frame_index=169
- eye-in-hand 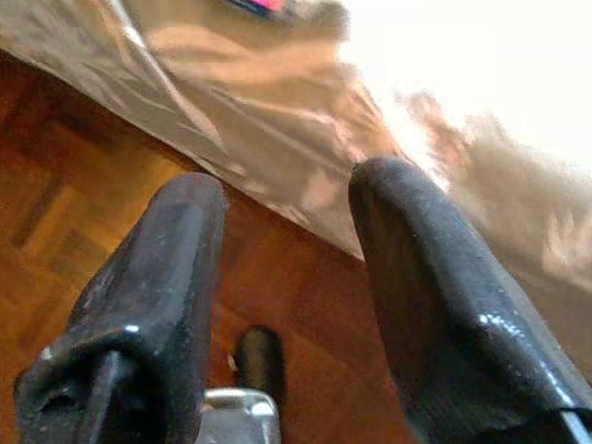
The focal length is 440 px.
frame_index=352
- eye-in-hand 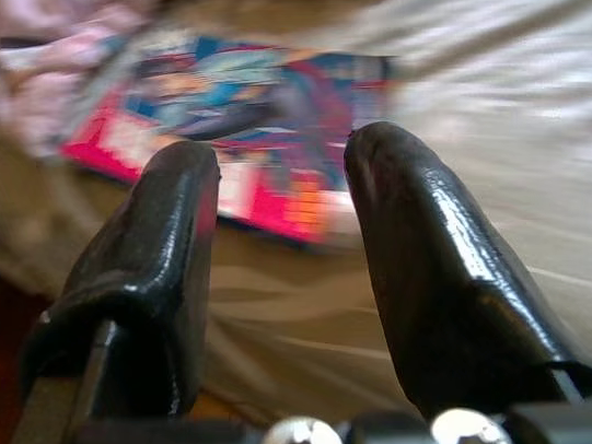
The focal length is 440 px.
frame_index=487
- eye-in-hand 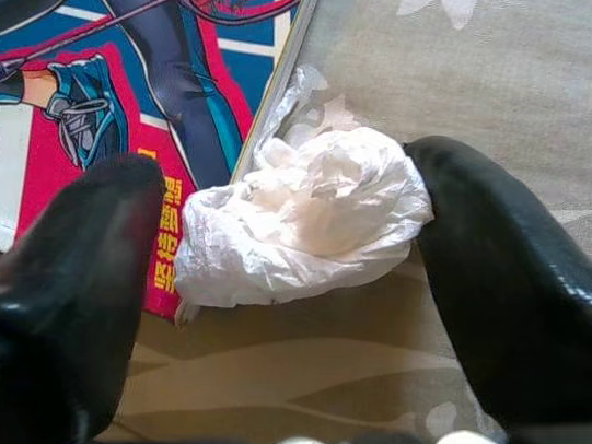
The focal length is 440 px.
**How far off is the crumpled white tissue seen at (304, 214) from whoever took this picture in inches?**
3.6 inches

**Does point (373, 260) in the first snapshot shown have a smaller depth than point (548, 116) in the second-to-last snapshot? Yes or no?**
yes

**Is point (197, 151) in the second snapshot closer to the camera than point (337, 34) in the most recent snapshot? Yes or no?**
yes

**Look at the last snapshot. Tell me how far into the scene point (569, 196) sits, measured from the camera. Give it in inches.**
4.4 inches

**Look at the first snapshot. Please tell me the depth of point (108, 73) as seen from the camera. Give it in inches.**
15.5 inches

